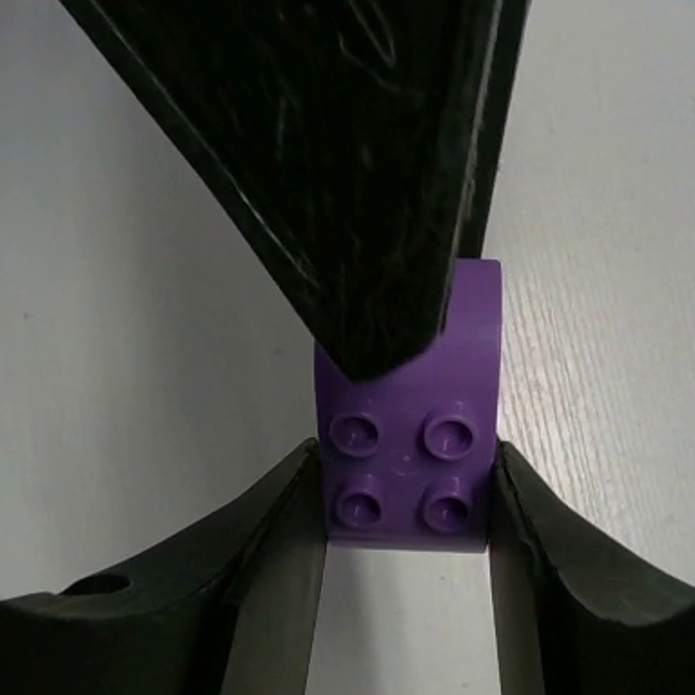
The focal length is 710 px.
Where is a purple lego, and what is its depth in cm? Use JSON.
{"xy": [409, 436], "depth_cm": 12.2}
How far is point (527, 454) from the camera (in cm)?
28.9
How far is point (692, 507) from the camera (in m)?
0.29
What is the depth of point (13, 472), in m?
0.27
